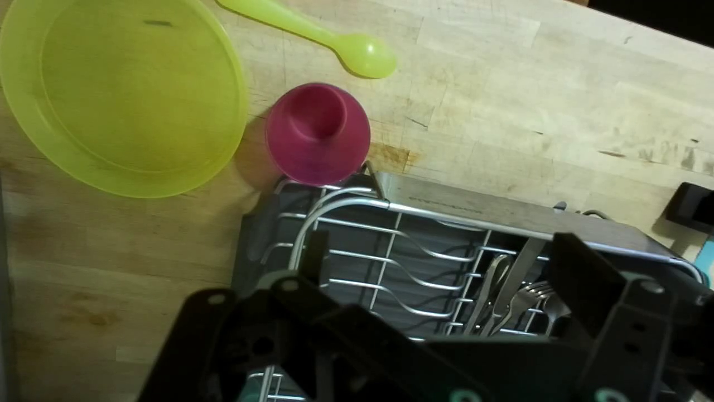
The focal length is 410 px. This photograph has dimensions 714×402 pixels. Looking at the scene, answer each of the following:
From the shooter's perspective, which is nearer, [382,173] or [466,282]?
[382,173]

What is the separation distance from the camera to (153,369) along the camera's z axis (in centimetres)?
8.4

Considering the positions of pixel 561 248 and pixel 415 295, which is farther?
pixel 415 295

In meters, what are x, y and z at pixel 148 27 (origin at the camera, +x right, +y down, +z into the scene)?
(-0.170, -0.141, 0.329)

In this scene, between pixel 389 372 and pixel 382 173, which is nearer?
pixel 389 372

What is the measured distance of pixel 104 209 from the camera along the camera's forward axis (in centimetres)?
38.7

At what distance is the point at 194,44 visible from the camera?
1.110 ft

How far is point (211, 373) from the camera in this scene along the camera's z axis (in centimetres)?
8.4

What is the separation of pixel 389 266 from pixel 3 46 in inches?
13.94

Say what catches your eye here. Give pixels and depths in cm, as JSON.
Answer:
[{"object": "plate", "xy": [134, 95], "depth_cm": 34.9}, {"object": "spoon", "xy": [367, 54], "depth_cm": 35.4}]

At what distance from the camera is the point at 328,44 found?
13.71 inches

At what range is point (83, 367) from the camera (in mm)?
457

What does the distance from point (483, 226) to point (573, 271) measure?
0.155m

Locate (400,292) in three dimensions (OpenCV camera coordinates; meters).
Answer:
(0.040, 0.090, 0.408)

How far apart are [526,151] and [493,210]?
12.0 centimetres

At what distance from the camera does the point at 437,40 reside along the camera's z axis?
36.0cm

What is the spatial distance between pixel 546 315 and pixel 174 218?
1.292 ft

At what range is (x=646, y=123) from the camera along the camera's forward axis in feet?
1.362
